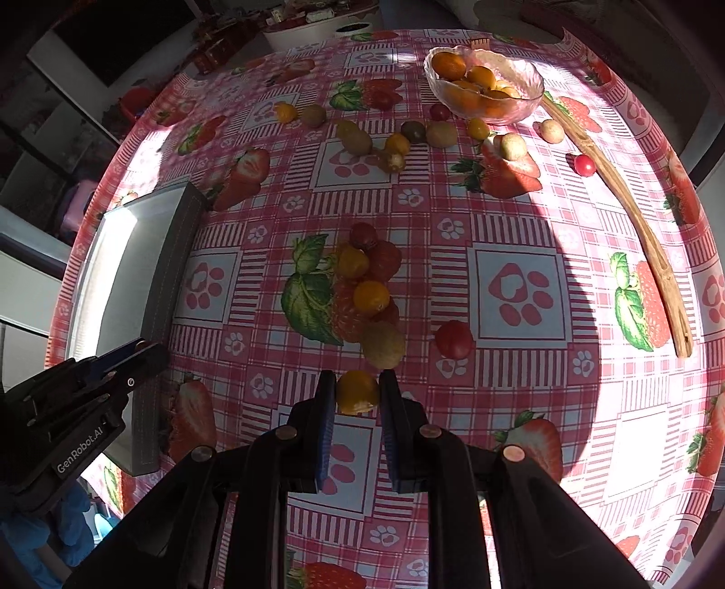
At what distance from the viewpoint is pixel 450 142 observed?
19.2cm

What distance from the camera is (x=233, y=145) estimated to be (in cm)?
27.3

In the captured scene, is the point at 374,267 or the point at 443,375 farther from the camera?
the point at 374,267

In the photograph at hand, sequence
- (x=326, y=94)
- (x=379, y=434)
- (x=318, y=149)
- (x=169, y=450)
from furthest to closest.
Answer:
(x=326, y=94), (x=318, y=149), (x=169, y=450), (x=379, y=434)

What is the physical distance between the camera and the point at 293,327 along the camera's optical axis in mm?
190

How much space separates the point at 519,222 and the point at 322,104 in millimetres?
252

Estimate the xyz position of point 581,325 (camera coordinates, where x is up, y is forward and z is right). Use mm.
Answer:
(-11, 145, 154)

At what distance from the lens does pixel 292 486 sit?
0.066 meters

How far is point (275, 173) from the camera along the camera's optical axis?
237mm

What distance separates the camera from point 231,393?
0.187m

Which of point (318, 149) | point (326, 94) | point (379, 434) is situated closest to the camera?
point (379, 434)

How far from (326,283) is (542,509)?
17.7 centimetres

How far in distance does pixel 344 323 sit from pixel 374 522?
137 mm

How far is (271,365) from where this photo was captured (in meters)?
0.186

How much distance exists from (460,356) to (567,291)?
97mm

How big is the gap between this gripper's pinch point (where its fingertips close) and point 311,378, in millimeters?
57

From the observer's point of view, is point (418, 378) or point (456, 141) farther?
point (456, 141)

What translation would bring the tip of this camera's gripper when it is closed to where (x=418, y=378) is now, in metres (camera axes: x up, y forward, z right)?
(-0.006, 0.034, 0.037)

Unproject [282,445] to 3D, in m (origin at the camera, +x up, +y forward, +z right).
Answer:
(-0.039, 0.072, -0.021)

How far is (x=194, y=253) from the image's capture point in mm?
235

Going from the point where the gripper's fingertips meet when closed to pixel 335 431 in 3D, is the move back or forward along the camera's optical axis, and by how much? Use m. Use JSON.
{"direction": "forward", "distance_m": 0.036}

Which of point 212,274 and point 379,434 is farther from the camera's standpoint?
point 212,274

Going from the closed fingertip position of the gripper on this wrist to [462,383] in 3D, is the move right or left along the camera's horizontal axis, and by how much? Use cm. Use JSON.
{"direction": "right", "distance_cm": 6.4}

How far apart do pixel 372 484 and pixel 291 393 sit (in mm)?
80

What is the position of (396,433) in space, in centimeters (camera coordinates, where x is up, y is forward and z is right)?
(-3.9, 8.0, 1.3)

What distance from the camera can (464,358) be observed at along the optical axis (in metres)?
0.152

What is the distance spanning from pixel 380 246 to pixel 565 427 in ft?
0.591
